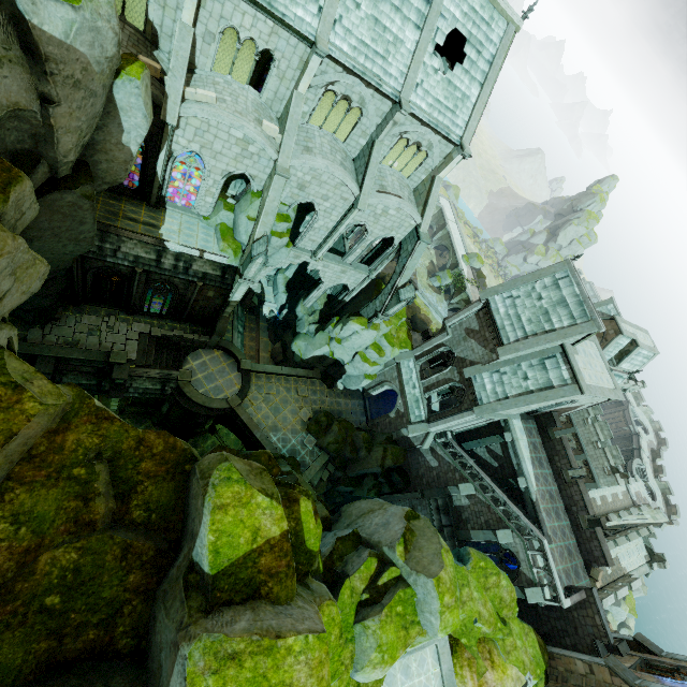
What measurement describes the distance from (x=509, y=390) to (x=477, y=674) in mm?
16062

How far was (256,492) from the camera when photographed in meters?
9.76

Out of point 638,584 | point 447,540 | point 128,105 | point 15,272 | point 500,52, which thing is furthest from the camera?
point 638,584

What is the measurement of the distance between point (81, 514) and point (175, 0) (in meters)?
21.7

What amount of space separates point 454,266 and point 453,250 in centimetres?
321

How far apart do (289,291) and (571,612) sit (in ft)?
126

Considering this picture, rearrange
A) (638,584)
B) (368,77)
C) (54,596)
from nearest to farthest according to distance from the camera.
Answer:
(54,596), (368,77), (638,584)

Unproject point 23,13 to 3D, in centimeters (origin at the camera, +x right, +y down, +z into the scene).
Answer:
(-818, -843, 877)

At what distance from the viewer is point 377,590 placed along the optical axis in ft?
46.9

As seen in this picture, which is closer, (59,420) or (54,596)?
(54,596)

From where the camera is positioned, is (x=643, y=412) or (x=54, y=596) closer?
(x=54, y=596)

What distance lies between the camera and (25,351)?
67.7 feet

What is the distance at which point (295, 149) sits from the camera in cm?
2081

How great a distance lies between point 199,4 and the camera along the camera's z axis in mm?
16250

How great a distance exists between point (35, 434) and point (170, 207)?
687 inches

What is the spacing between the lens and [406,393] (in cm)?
3123

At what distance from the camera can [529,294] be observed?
974 inches

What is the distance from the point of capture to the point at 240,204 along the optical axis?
22.3m

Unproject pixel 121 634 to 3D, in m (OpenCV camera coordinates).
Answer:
(-5.33, 7.01, 8.27)

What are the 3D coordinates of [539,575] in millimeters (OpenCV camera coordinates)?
(12324, 14620, 21609)

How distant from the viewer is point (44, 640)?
24.6 ft

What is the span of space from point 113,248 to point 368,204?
1644 centimetres

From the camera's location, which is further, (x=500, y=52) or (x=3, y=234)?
(x=500, y=52)
